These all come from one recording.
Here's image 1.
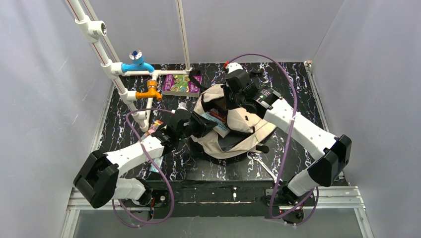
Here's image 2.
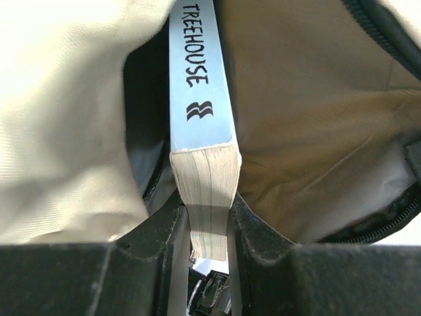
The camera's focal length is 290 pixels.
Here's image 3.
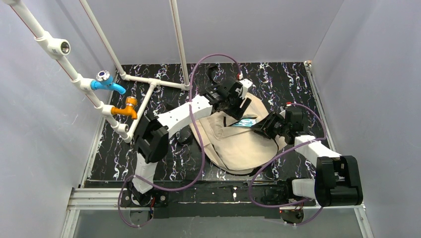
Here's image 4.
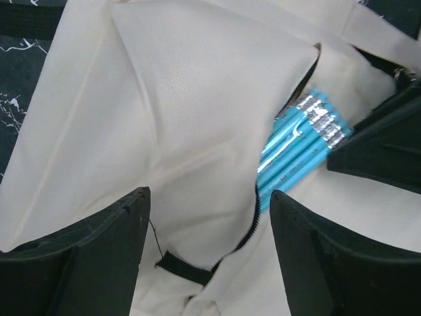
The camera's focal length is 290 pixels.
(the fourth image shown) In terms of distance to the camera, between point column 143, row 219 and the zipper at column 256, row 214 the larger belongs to the zipper at column 256, row 214.
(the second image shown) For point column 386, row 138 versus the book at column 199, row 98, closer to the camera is the book at column 199, row 98.
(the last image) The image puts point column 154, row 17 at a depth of 175mm.
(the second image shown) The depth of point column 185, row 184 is 102mm.
